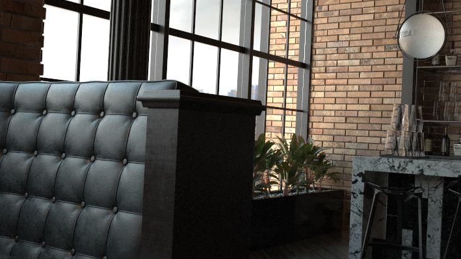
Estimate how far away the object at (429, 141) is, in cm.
620.3
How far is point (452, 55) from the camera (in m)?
6.020
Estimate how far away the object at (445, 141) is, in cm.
607.1
